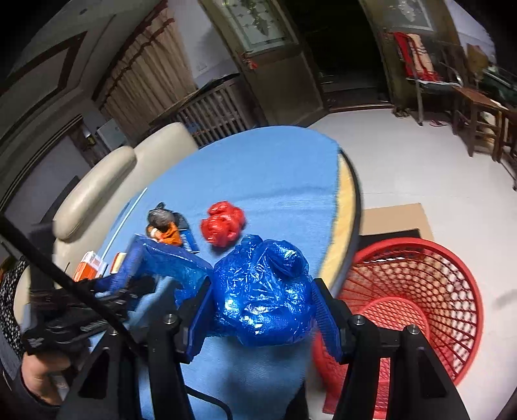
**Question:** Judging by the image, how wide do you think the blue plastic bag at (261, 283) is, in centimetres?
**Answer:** About 5.4 cm.

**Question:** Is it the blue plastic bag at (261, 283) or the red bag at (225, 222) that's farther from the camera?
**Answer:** The red bag is the more distant one.

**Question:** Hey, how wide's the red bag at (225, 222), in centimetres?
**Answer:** roughly 5.1 cm

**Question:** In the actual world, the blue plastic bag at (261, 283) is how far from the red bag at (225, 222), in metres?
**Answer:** Somewhere around 0.187 m.

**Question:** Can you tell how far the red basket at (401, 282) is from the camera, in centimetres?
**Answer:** 26.6 cm from the camera.

